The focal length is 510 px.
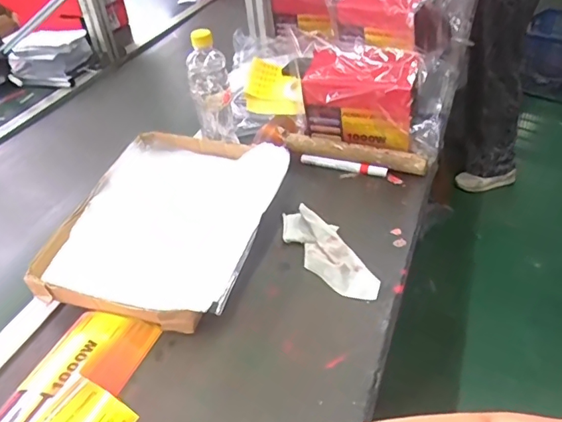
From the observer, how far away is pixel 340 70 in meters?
0.734

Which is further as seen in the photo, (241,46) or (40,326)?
(241,46)

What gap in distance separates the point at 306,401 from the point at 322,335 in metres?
0.076

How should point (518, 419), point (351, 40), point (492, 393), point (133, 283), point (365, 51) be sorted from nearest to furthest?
point (518, 419), point (133, 283), point (365, 51), point (351, 40), point (492, 393)

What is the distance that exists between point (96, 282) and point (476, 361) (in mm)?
1206

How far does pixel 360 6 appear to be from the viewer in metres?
0.945

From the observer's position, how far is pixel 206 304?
1.780 ft

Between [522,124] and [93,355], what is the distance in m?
1.986

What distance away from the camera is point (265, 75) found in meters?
0.976

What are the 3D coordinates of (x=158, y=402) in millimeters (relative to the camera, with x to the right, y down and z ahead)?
(-123, 193, 517)

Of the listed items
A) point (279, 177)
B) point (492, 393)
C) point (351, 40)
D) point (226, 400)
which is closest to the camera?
point (226, 400)

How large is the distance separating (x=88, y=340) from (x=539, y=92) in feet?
6.938

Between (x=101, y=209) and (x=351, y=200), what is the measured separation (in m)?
0.349

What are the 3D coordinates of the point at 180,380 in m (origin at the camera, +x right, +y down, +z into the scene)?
(-0.105, 0.177, 0.534)

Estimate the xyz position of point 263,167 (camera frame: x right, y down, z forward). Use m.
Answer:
(-0.024, -0.059, 0.700)

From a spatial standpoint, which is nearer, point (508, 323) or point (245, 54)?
point (245, 54)

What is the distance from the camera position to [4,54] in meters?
1.109

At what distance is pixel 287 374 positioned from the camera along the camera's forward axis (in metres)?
0.526

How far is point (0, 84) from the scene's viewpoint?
1.137 m

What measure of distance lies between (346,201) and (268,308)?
211 mm

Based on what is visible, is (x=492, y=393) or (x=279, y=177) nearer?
(x=279, y=177)

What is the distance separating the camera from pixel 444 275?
61.13 inches

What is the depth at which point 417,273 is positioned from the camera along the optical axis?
1.563 metres
